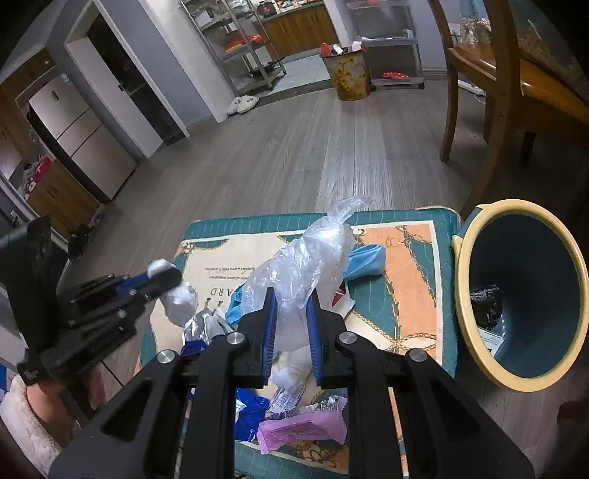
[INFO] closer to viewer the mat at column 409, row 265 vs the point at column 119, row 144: the mat at column 409, row 265
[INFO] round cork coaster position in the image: not visible
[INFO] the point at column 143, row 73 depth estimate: 47.9 inches
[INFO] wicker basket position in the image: not in view
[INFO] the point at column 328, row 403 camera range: 8.0 inches
